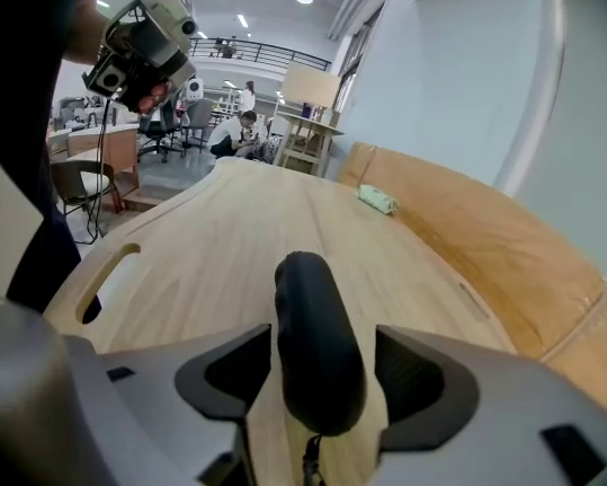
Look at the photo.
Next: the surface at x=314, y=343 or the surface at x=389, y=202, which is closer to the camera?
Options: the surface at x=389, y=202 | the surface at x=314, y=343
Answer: the surface at x=314, y=343
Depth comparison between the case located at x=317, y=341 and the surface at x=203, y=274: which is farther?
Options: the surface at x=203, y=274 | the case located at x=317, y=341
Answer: the surface at x=203, y=274
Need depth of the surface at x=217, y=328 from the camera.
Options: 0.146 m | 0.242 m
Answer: 0.146 m
